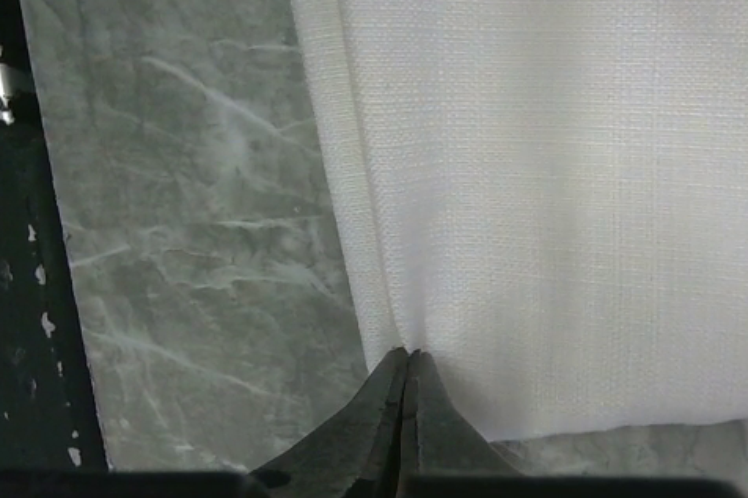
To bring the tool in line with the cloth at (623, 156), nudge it right.
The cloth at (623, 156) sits 13.8 cm from the camera.
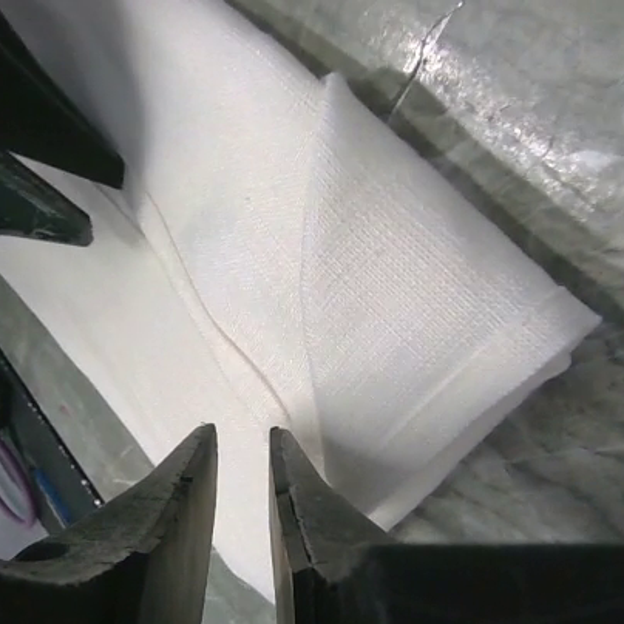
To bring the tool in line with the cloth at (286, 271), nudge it right.
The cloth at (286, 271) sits 16.0 cm from the camera.
